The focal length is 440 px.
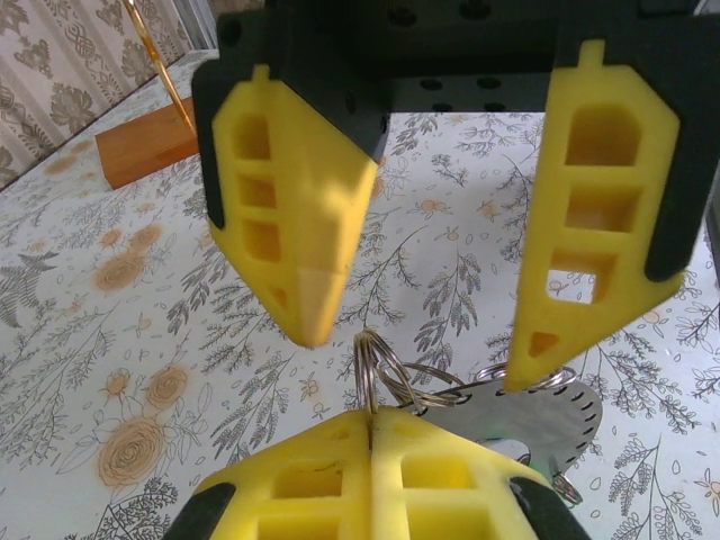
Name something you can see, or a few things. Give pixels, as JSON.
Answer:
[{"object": "keyring", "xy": [367, 371]}]

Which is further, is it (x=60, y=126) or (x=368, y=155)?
(x=60, y=126)

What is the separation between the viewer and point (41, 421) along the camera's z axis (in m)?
0.28

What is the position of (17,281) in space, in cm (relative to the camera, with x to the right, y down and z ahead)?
(-31.0, 1.0, 38.8)

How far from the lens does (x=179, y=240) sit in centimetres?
38.7

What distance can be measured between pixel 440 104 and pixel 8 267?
0.45 m

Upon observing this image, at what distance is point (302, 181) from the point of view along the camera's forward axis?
3.91 inches

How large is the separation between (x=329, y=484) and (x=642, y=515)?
187 millimetres

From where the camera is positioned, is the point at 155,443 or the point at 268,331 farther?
the point at 268,331

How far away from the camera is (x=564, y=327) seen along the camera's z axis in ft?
0.26

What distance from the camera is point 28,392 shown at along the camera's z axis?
299 mm

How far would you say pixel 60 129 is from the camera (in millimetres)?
587

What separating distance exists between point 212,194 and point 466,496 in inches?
3.30

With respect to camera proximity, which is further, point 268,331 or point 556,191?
point 268,331

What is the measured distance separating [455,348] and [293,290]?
0.589ft

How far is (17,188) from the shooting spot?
515 millimetres

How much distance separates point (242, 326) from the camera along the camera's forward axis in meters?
0.30

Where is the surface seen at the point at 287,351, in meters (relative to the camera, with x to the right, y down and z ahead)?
(-0.049, 0.052, 0.283)
